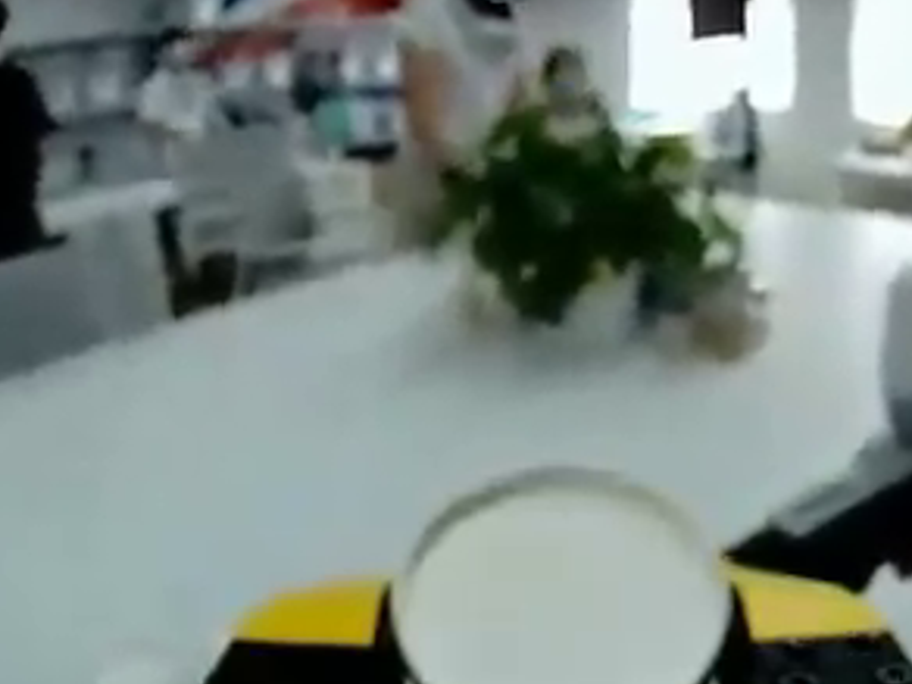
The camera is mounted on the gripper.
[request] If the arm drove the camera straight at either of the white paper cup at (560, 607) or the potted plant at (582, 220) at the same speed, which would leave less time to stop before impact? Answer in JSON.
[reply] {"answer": "the white paper cup"}
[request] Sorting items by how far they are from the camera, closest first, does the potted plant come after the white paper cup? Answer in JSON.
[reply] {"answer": "yes"}
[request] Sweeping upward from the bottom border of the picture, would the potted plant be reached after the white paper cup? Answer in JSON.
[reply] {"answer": "yes"}
